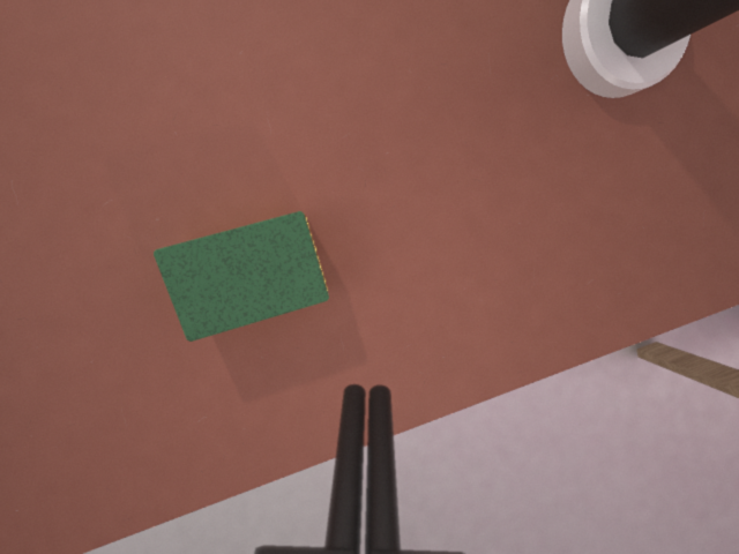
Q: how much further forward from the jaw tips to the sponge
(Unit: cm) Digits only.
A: 10.4
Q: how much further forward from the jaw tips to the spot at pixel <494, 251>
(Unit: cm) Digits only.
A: 17.2
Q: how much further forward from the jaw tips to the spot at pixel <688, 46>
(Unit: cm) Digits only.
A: 23.5
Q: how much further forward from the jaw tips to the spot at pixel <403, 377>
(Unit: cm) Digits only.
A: 13.6
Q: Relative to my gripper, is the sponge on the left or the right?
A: left
